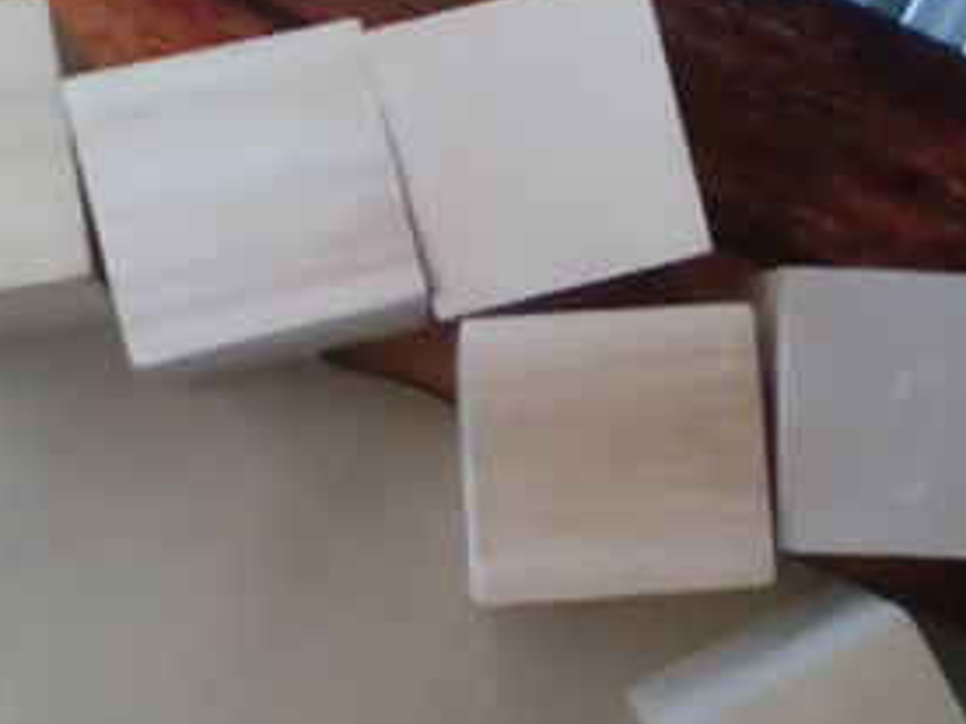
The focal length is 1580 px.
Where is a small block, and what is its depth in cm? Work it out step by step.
Location: (526, 78)
Edge pixels: (407, 176), (678, 106)
Apparent size = √((678 − 407)² + (176 − 106)²) = 280 px
Physical size ≈ 5.7 cm
Depth = focal length × physical size / apparent size = 1580 × 5.7 / 280 = 32.2 cm
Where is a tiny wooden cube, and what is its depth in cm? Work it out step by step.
Location: (610, 396)
Edge pixels: (462, 463), (763, 444)
Apparent size = √((763 − 462)² + (463 − 444)²) = 302 px
Physical size ≈ 6.1 cm
Depth = focal length × physical size / apparent size = 1580 × 6.1 / 302 = 31.9 cm
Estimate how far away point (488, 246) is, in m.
0.321
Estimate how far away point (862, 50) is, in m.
0.383
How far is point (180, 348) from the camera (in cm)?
31.4
